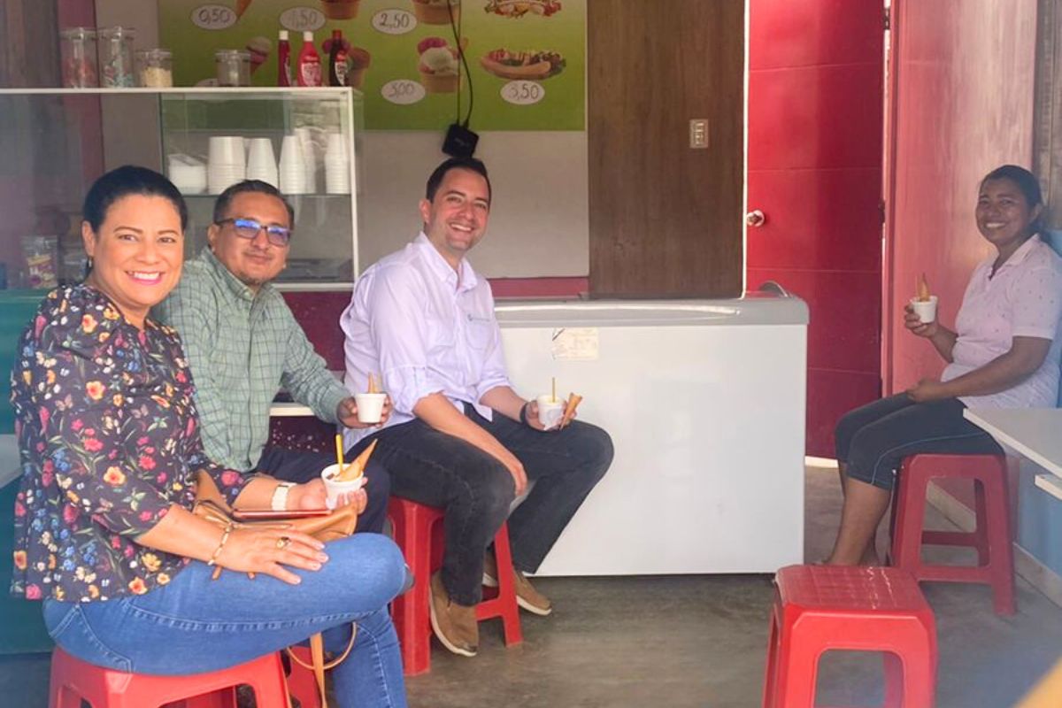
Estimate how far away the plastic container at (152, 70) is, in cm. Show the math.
Edge pixels: (154, 47), (154, 88)
Actual size ≈ 11.3 cm
Apparent size = 88 − 47 = 41 px
Focal length ≈ 1280 px
Distance = focal length × actual size ÷ apparent size = 1280 × 11.3 ÷ 41 = 352.8 cm
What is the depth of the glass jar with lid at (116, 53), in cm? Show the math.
Edge pixels: (115, 26), (117, 87)
Actual size ≈ 16.9 cm
Apparent size = √((117 − 115)² + (87 − 26)²) = 61 px
Distance = focal length × actual size ÷ apparent size = 1280 × 16.9 ÷ 61 = 354.6 cm
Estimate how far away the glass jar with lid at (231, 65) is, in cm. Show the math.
Edge pixels: (233, 49), (233, 86)
Actual size ≈ 10.8 cm
Apparent size = 86 − 49 = 37 px
Distance = focal length × actual size ÷ apparent size = 1280 × 10.8 ÷ 37 = 373.6 cm
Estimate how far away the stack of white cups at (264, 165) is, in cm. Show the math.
Edge pixels: (263, 137), (263, 181)
Actual size ≈ 12.3 cm
Apparent size = 181 − 137 = 44 px
Distance = focal length × actual size ÷ apparent size = 1280 × 12.3 ÷ 44 = 357.8 cm
